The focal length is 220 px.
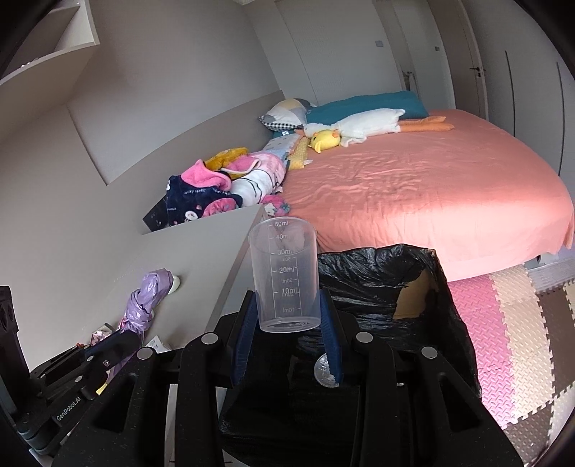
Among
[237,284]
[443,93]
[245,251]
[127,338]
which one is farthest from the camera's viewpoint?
[443,93]

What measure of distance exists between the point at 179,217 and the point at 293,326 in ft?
2.32

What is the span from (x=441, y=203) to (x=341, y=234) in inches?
16.26

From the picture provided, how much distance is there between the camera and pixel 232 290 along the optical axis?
0.33 meters

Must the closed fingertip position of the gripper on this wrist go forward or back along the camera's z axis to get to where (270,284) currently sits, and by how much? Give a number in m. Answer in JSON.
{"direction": "back", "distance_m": 0.019}

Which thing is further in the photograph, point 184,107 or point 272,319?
point 184,107

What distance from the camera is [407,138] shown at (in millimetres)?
1135

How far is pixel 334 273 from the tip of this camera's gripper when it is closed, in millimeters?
298

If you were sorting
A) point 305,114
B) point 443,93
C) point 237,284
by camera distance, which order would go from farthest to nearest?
1. point 443,93
2. point 305,114
3. point 237,284

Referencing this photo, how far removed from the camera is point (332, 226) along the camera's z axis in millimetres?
818

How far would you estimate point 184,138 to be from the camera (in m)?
0.86

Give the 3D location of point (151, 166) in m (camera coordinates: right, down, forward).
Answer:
(-0.524, -0.289, 0.693)

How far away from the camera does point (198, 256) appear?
397mm

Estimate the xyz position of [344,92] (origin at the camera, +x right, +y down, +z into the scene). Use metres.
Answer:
(0.703, -1.866, 2.242)

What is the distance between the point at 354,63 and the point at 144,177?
2684 millimetres

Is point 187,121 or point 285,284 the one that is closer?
point 285,284

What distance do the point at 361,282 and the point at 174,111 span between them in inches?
40.44

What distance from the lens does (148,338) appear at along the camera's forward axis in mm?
277

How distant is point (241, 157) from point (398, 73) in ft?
8.37

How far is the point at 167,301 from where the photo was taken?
329mm

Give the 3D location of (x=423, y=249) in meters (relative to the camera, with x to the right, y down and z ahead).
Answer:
(0.225, 0.012, 0.317)

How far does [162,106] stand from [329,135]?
1024 mm

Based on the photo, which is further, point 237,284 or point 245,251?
point 245,251

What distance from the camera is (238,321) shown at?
0.09m

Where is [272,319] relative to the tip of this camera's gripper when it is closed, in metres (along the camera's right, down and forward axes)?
(-0.009, 0.004, -0.020)

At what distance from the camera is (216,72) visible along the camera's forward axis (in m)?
1.09

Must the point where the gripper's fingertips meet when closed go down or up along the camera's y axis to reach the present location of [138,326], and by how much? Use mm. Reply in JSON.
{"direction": "down", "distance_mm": 32}
